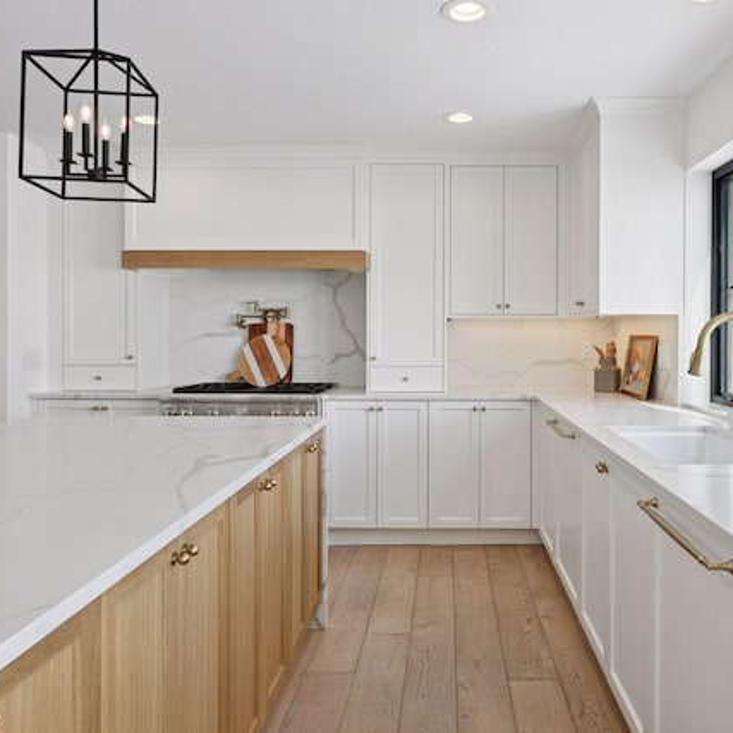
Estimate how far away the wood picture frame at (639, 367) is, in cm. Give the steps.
Opposite edges: (644, 334), (634, 397)
Physical size ≈ 35.1 cm
Size in the image = √((644 - 634)² + (397 - 334)²) = 64 px
Focal length ≈ 710 px
Depth = focal length × physical size / size in the image = 710 × 35.1 / 64 = 389.4 cm
